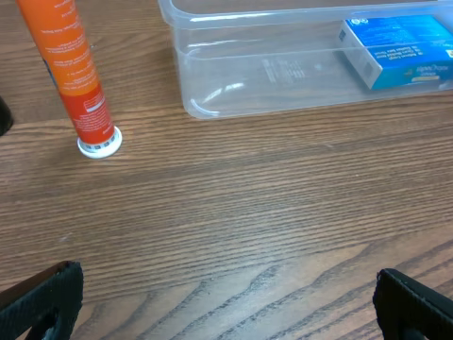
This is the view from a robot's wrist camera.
If a perception system reported the orange tube's side relative to the gripper in the camera view without error, which side would it report, right or left?
Answer:
Left
Suppose another picture is butted against this photo's right edge. Is the orange tube nearer that shared border than the opposite edge?
Answer:
No
Cropping away the lower part of the picture bit by bit, which of the orange tube or the white cap @ (101, 150) is the last to remain?
Answer:
The orange tube
For which would a laser rangefinder at the camera measure a shorter light flight time: the orange tube or the white cap @ (101, 150)?
Answer:
The orange tube
Leaving out the nearer of the white cap @ (101, 150) and the orange tube to the camera, is the orange tube the one left?
Answer:
No
If a crop mistakenly cut the white cap @ (101, 150) out of the photo, which half was kept, left or right?
Answer:
Right
